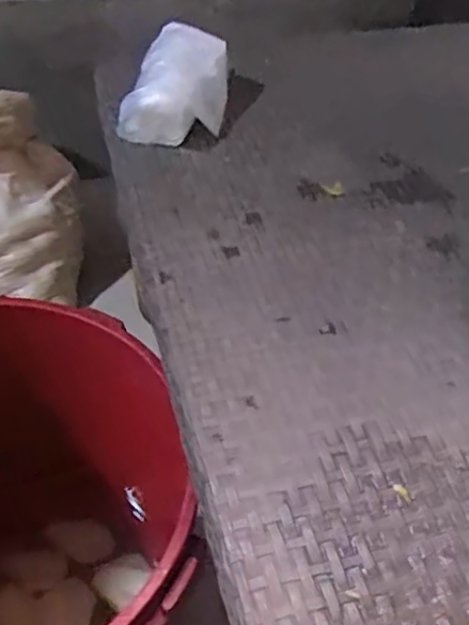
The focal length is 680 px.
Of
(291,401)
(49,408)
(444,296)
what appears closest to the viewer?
(291,401)

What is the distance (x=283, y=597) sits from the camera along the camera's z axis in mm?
379

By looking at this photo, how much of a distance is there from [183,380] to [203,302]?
79mm

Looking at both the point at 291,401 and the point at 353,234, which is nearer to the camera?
the point at 291,401

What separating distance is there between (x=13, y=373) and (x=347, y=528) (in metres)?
0.525

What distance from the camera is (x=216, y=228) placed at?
598 mm

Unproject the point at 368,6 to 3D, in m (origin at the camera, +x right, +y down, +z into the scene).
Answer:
(0.291, -0.651, 1.580)

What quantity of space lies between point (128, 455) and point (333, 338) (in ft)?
1.670

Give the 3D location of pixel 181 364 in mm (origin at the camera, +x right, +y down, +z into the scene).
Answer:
(-39, 41, 498)

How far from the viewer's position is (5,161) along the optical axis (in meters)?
1.300

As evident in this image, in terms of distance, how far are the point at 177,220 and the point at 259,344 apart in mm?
156

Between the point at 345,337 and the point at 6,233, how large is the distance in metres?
0.950

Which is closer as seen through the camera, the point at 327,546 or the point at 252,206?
the point at 327,546

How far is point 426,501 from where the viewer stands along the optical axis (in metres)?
0.431

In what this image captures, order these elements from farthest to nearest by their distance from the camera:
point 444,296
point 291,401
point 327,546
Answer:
point 444,296 → point 291,401 → point 327,546

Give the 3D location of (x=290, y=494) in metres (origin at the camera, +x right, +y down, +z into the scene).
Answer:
(0.036, 0.119, 0.430)

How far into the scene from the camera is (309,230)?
0.594 meters

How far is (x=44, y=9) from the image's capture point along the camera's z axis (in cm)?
141.0

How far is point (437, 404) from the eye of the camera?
48.3cm

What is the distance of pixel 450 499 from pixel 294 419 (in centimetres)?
11.6

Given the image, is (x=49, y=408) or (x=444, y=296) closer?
(x=444, y=296)

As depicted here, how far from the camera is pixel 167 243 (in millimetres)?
580

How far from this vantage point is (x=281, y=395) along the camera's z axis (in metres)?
0.483
